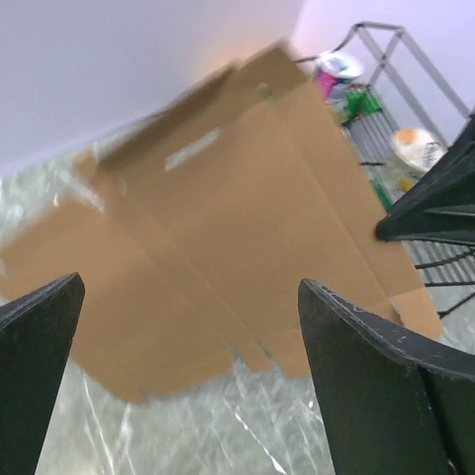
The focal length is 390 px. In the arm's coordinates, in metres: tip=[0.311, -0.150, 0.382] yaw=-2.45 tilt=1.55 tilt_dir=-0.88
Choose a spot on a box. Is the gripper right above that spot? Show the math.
Box: pixel (238, 197)
Spot straight below the gripper: (152, 453)
Error right in the image ~ 0.040 m
Error up in the image ~ 0.120 m
Image right, in the arm's axes = (cos(yaw), sin(yaw)) = (cos(-2.45), sin(-2.45)) = (-0.770, -0.638)
Image up, in the arm's axes = (-sin(yaw), cos(yaw)) = (0.638, -0.770)
Move = error right * image right + error up * image up = 0.040 * (-0.770, -0.638) + 0.120 * (0.638, -0.770) = (0.046, -0.118) m
Goal = tip + move = (0.311, -0.150) + (0.046, -0.118) = (0.357, -0.268) m
Length of the move = sqrt(0.046**2 + (-0.118)**2) = 0.127 m
Lined up (within 0.02 m)? 0.127 >= 0.02, so no
